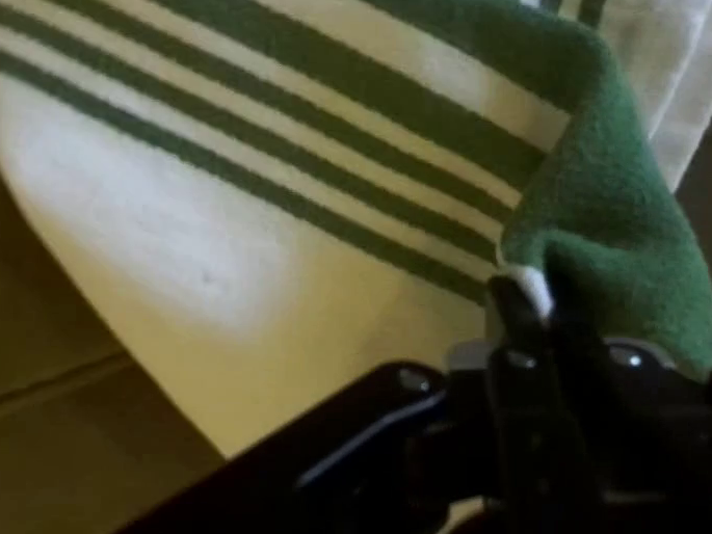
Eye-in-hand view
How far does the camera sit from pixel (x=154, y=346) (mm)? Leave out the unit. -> 207
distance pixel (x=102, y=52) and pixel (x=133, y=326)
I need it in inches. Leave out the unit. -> 3
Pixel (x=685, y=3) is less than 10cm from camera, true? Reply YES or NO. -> NO
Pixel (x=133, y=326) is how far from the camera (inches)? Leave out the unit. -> 8
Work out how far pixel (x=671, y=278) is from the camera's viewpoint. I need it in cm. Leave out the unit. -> 16
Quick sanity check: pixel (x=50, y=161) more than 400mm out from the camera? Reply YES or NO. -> NO
